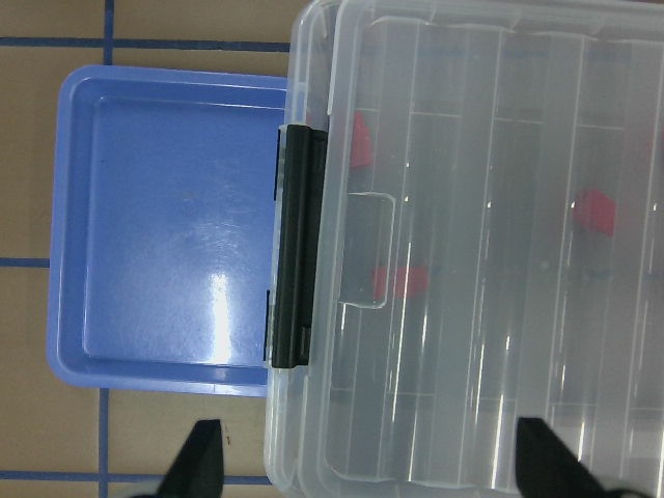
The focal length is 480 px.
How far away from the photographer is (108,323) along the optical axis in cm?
52.0

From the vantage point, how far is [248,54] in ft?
1.709

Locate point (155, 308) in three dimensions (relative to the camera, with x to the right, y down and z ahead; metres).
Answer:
(-0.197, 0.065, 0.521)

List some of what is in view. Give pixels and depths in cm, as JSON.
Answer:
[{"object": "tray", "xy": [165, 259], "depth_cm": 52.0}, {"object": "latch", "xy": [296, 249], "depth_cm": 35.1}]

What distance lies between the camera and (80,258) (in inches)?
20.17

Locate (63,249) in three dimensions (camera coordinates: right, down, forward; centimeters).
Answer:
(-28.2, 0.1, 49.6)

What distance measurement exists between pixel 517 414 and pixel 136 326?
390 millimetres

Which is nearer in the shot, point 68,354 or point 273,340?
point 273,340

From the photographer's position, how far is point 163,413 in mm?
524

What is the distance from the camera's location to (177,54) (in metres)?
0.520

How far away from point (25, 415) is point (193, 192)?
307 mm

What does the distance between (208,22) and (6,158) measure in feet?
0.866

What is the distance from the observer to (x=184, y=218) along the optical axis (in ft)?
1.706

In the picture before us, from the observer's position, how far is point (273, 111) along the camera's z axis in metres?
0.520

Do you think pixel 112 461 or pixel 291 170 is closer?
pixel 291 170

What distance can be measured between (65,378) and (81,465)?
0.108m

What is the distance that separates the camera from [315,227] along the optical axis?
0.356 metres
